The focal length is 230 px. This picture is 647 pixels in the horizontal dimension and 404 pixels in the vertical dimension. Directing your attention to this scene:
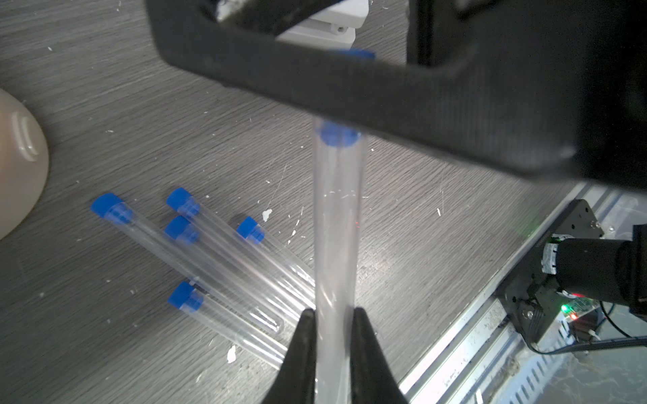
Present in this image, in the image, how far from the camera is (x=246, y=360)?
0.179 meters

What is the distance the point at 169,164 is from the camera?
7.15 inches

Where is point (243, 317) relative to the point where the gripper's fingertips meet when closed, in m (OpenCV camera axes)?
(-0.068, 0.042, 0.088)

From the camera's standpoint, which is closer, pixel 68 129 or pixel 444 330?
pixel 68 129

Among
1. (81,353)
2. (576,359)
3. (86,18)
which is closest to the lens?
(81,353)

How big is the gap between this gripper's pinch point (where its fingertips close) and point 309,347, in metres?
0.026

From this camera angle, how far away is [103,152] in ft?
0.555

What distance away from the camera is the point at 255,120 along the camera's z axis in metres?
0.207

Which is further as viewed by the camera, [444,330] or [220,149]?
[444,330]

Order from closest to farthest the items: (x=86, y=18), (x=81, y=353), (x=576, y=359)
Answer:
(x=81, y=353), (x=86, y=18), (x=576, y=359)

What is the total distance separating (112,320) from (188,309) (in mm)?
48

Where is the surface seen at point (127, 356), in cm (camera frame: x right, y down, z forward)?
(-14.0, 10.5, 15.8)

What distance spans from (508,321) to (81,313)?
40.0cm

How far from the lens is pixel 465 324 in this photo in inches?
9.67

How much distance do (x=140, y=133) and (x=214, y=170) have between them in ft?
0.196

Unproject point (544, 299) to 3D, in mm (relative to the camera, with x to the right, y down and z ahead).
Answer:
(254, 113, 263)

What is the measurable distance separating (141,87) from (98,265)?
0.130 metres

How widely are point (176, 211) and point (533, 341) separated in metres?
0.391

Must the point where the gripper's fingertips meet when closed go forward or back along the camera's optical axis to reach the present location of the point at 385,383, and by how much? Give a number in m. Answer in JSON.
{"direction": "back", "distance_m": 0.036}

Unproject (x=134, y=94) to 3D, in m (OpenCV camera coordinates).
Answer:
(-0.153, -0.076, 0.179)

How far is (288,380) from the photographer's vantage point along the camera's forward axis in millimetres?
60

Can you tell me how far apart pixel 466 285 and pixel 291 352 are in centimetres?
25.4

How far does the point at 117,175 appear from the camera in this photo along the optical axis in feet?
0.559

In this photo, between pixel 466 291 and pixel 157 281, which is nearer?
pixel 157 281

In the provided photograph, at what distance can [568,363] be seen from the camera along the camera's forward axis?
281 millimetres

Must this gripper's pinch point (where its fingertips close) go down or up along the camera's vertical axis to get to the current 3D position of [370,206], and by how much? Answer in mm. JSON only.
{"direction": "up", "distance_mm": 41}

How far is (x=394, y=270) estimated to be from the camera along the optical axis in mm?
229
